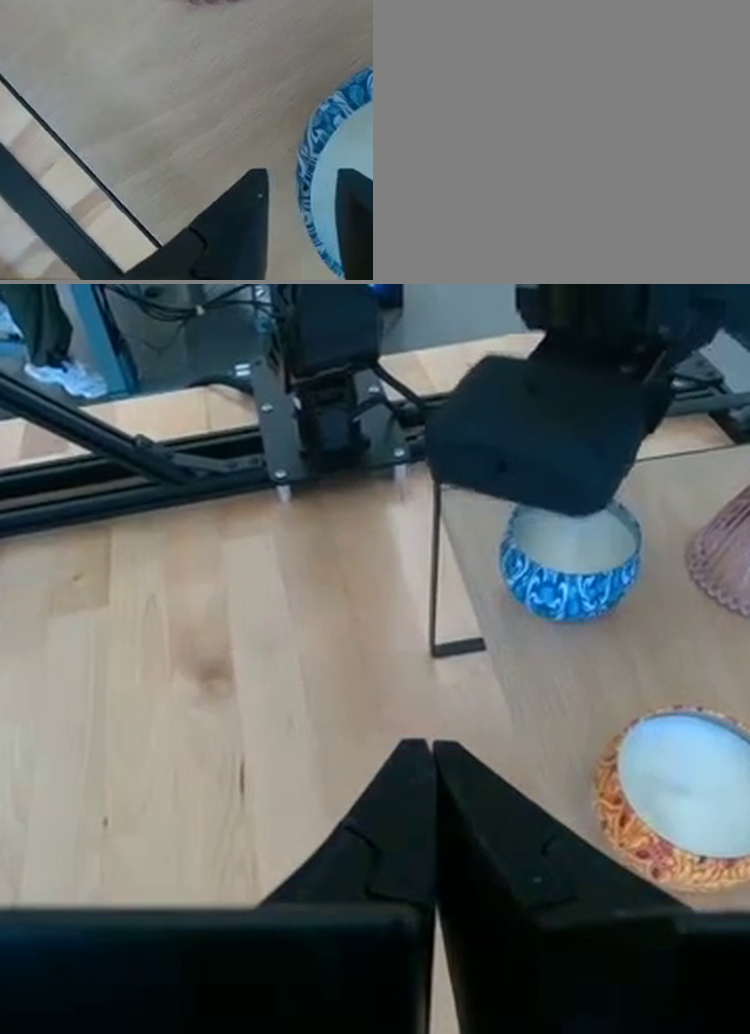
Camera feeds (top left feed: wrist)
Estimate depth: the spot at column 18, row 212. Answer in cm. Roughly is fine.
13 centimetres

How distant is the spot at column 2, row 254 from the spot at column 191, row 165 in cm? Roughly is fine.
27 centimetres

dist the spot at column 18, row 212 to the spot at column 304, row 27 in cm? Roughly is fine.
9 centimetres

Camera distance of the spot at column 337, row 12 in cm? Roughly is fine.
13 centimetres

